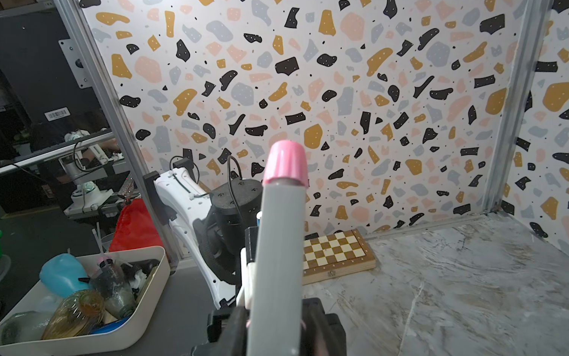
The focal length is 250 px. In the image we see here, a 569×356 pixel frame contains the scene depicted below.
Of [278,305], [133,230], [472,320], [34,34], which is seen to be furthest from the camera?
[133,230]

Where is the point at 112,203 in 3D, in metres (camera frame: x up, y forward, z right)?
(-0.111, 1.175, -0.817)

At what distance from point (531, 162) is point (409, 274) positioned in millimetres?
435

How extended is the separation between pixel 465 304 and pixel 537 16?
630mm

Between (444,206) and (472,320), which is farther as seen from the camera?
(444,206)

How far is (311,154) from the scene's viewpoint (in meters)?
0.73

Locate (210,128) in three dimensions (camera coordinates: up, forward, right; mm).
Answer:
(123, 671, -198)

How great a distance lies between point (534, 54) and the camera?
630 millimetres

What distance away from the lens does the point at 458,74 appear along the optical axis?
669 mm

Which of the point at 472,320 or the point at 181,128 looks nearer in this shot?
the point at 472,320

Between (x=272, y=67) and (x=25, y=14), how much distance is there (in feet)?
1.95

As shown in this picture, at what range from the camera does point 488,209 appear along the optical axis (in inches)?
32.61

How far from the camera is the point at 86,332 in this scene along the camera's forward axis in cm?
57.6

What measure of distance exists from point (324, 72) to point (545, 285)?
668mm

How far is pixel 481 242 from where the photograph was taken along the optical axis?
700 millimetres

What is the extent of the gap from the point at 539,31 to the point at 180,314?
3.507ft

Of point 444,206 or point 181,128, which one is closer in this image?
point 181,128

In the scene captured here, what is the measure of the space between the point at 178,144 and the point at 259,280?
67.2 centimetres

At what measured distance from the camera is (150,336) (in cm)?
59.4

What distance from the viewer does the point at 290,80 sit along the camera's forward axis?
2.115 feet

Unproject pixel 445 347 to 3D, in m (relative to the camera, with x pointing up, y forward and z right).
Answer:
(-0.303, 0.500, 0.307)

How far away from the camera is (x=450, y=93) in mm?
688

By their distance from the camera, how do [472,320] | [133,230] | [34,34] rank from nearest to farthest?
1. [472,320]
2. [34,34]
3. [133,230]
